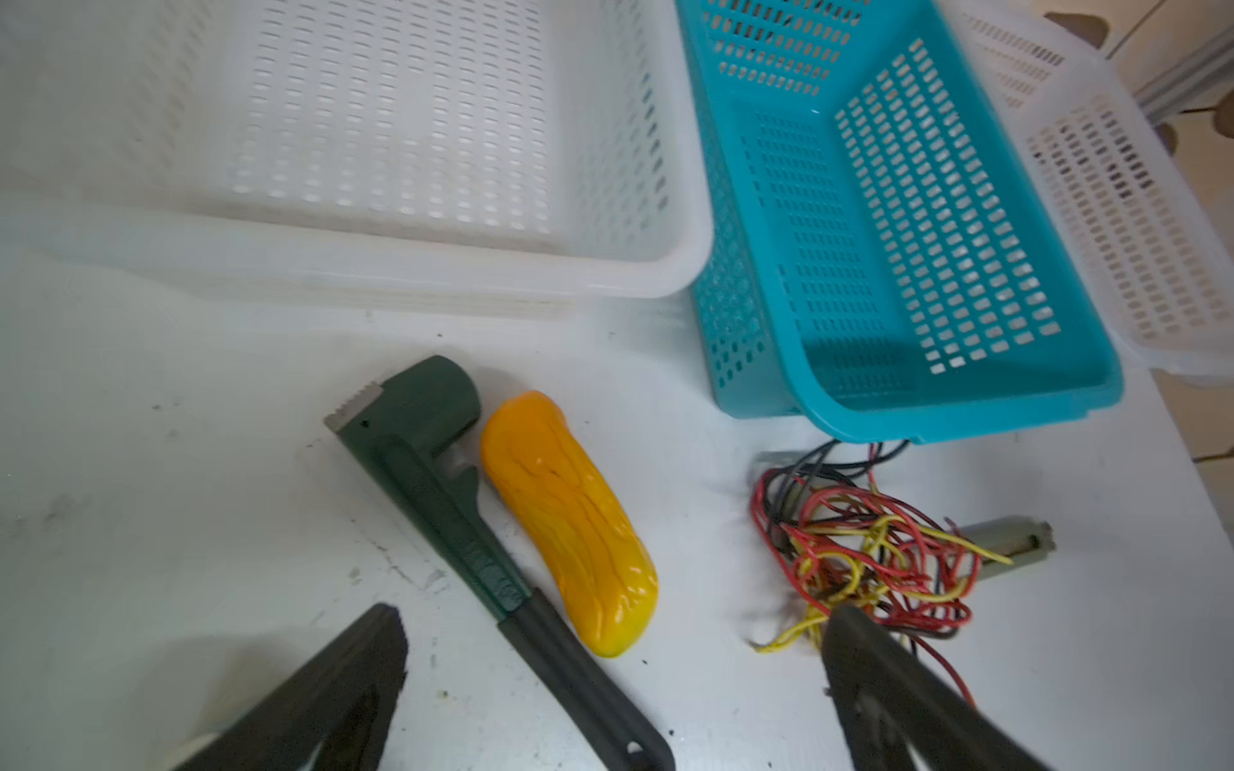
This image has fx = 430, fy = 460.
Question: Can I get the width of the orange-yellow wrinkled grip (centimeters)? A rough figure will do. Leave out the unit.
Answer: 4

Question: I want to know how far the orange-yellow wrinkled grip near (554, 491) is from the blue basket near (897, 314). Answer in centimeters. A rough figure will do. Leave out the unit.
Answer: 33

